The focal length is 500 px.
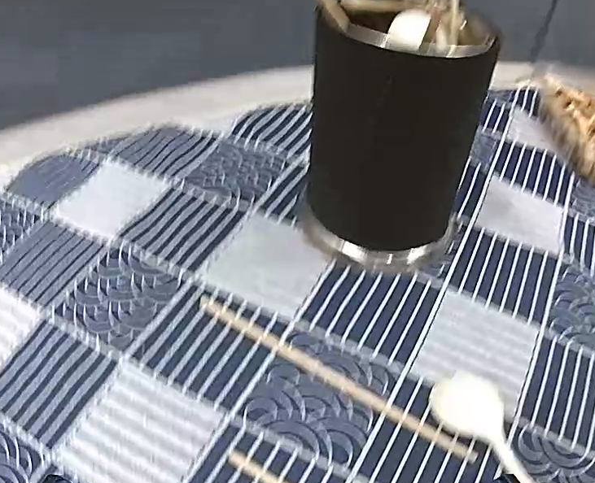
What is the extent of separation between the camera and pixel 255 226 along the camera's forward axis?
0.366 metres

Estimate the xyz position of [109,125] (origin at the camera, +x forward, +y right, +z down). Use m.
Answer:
(0.464, -0.182, -0.120)

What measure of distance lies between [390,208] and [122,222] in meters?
0.199

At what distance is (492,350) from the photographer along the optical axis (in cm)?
29.7

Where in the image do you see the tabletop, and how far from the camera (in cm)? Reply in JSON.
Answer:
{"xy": [133, 380], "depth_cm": 27.6}

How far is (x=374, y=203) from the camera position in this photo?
1.002 ft

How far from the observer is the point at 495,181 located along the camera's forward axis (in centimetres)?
41.3

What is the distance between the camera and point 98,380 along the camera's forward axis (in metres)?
0.275

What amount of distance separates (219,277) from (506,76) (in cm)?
46.7

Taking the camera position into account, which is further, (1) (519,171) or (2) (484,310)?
(1) (519,171)

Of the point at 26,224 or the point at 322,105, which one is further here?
the point at 26,224

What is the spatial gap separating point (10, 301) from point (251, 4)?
344 mm

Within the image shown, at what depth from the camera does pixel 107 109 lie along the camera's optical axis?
0.485 metres

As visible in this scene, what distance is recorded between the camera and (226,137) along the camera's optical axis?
0.442 metres

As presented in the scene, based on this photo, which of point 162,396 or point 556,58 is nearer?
point 162,396

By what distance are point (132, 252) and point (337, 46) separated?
0.200m

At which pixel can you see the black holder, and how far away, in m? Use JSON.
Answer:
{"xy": [390, 137], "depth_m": 0.271}

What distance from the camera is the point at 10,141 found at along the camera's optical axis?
0.466 metres

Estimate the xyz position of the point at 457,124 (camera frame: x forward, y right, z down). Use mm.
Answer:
(269, 89, -69)
